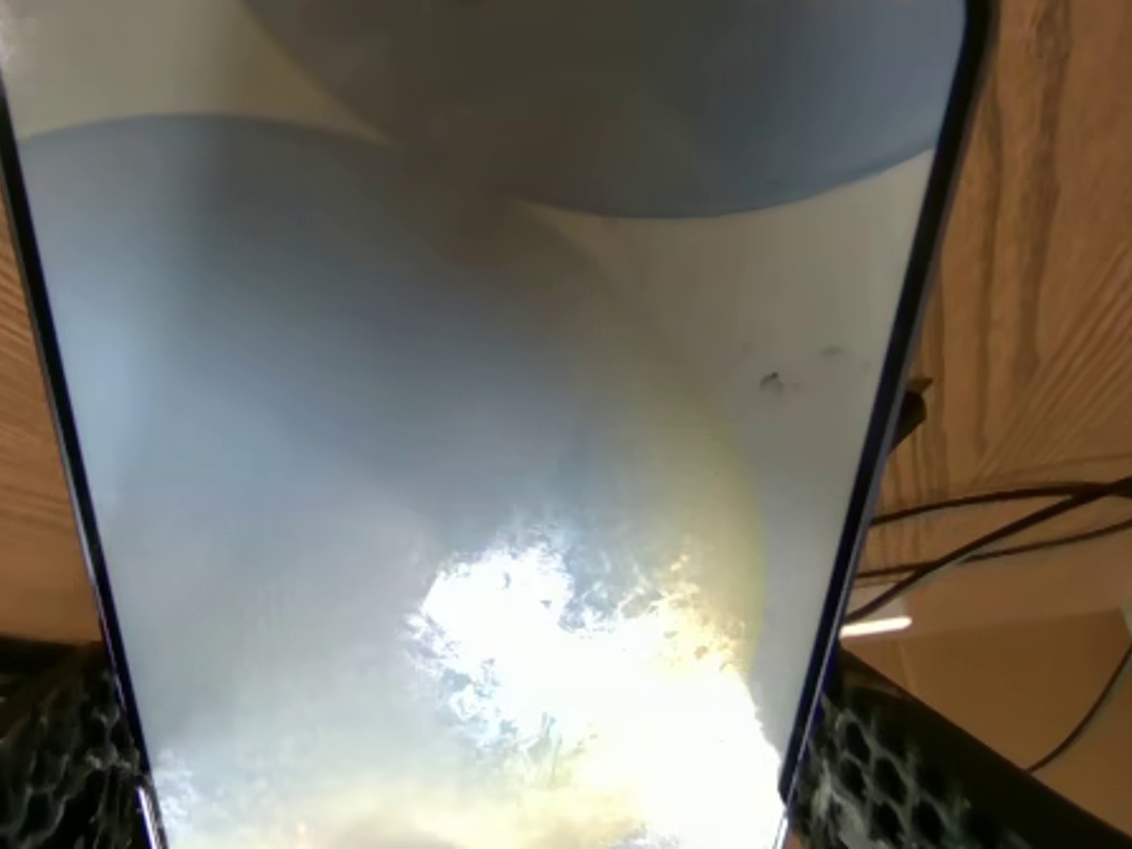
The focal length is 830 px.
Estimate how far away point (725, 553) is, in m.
0.078
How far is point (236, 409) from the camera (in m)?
0.074
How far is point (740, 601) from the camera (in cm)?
8.0
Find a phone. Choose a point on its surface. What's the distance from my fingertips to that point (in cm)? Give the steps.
Where the fingertips would meet: at (470, 686), depth ≈ 9.5 cm
Phone: at (479, 204), depth ≈ 6.6 cm
Forward = object depth - fingertip depth = 6.6 - 9.5 = -2.9 cm
Right of the fingertips ≈ 0.1 cm
Down from the fingertips ≈ -4.9 cm
Distance = √(forward² + right² + down²) = √((-2.9)² + 0.1² + (-4.9)²) = 5.7 cm
